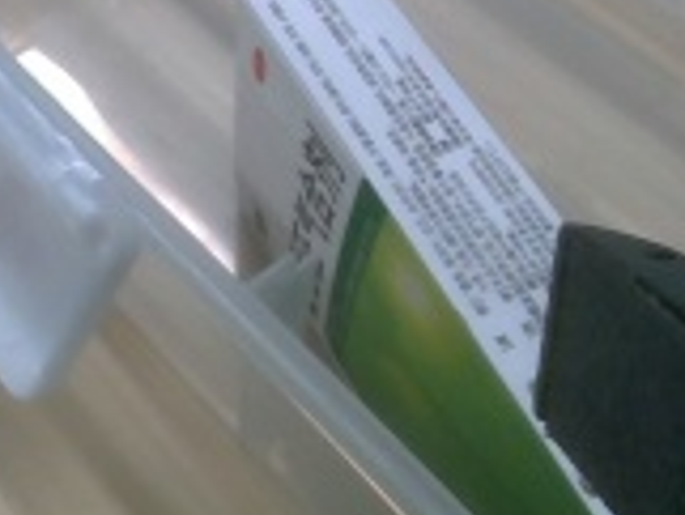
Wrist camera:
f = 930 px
[request] Find the distance between the spot at pixel (82, 206) and the camera.
(A) 24.2 cm
(B) 16.5 cm
[reply] B
[request] is the spot at pixel (529, 253) more distant from the lens than the spot at pixel (99, 27)
(A) Yes
(B) No
[reply] B
[request] What distance is the spot at pixel (27, 10) from the camera at?
(A) 20.5 cm
(B) 30.1 cm
[reply] B
[request] camera to the spot at pixel (555, 23) distance pls
(A) 21.7 cm
(B) 31.9 cm
[reply] B
[request] Check whether the spot at pixel (661, 487) lies at a greater depth than the spot at pixel (316, 227).
(A) No
(B) Yes
[reply] A
[request] Find the real distance, not the image one, between the spot at pixel (529, 253) and the spot at pixel (27, 10).
(A) 44.8 cm
(B) 20.8 cm
[reply] B
